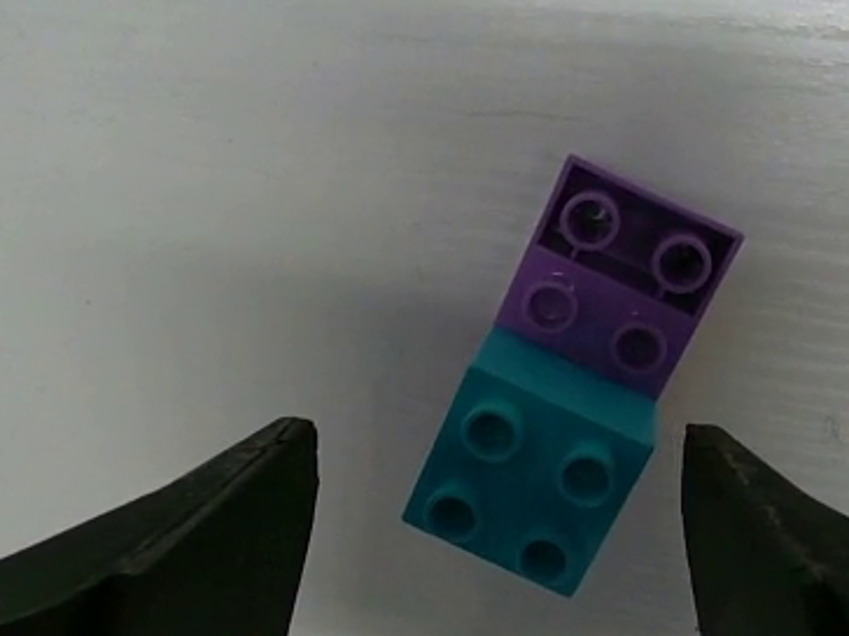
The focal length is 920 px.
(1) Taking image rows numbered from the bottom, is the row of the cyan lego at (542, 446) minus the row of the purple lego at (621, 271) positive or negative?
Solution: negative
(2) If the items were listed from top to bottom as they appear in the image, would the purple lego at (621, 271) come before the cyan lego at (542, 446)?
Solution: yes
